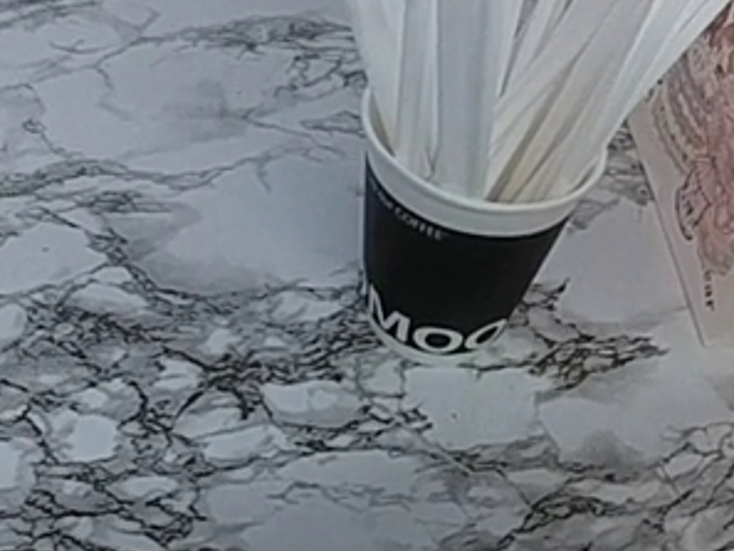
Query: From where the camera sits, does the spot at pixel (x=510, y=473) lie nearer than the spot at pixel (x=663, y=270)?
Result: Yep
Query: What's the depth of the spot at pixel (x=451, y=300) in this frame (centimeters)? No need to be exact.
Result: 31 cm
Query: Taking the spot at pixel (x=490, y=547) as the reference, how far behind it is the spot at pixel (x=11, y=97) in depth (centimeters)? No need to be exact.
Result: 14 cm
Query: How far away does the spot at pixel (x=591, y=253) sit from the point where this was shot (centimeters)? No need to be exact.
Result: 41 cm
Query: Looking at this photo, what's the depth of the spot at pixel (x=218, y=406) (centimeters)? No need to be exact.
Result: 33 cm
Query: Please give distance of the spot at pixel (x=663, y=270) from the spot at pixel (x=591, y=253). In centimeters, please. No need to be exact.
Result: 4 cm
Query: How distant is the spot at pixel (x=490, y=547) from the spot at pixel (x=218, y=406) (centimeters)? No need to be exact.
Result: 12 cm
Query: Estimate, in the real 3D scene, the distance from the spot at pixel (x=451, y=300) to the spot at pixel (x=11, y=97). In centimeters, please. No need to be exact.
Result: 29 cm
